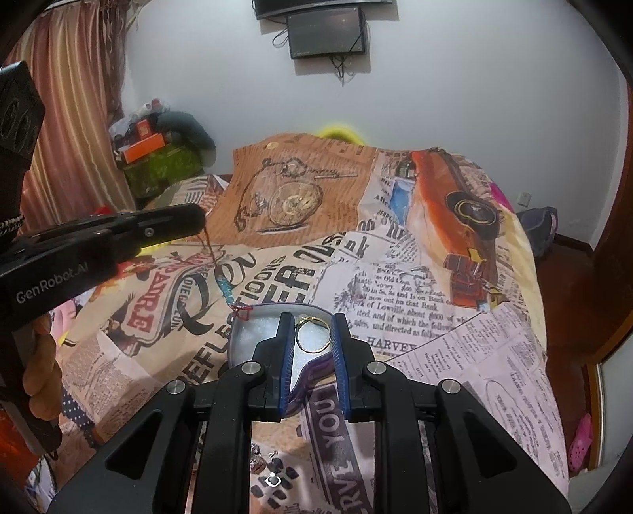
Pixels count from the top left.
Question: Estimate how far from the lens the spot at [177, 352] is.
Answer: 215 mm

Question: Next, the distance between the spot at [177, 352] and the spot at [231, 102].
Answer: 1593 mm

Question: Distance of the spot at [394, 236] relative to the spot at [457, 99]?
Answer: 1143 mm

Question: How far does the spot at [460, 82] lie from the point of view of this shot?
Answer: 816 mm

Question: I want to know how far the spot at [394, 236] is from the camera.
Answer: 381 mm

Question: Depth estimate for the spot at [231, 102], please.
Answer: 1285 mm

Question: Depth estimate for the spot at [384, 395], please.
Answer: 66 mm

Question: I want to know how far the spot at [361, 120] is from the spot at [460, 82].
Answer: 616 mm

